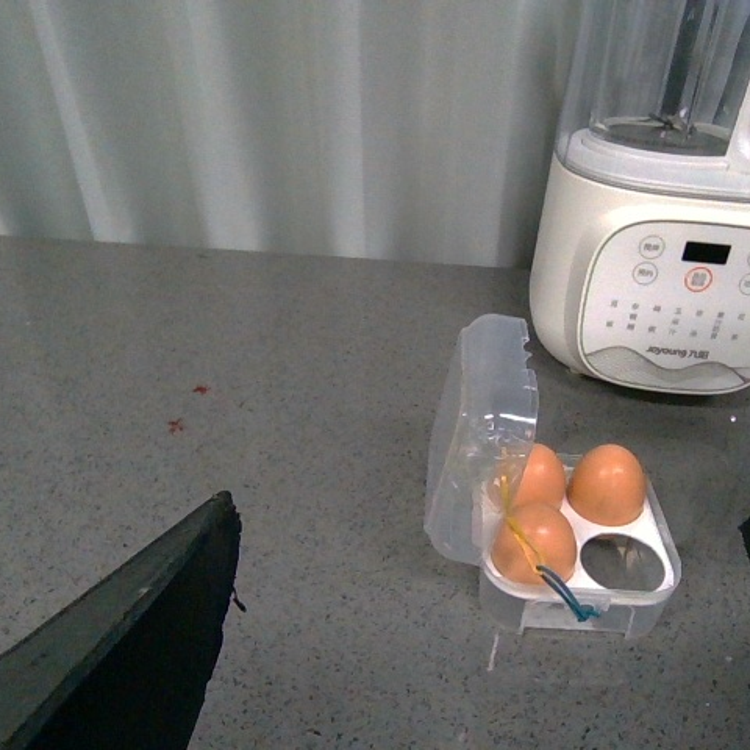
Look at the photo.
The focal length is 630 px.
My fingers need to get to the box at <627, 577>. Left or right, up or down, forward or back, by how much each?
Looks like 8.7cm right, 17.0cm down and 14.4cm forward.
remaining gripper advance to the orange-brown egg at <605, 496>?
17.6cm ahead.
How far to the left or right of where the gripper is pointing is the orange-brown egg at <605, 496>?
8.0cm right, roughly.
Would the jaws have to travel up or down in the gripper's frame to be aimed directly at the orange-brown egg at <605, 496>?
It's down.
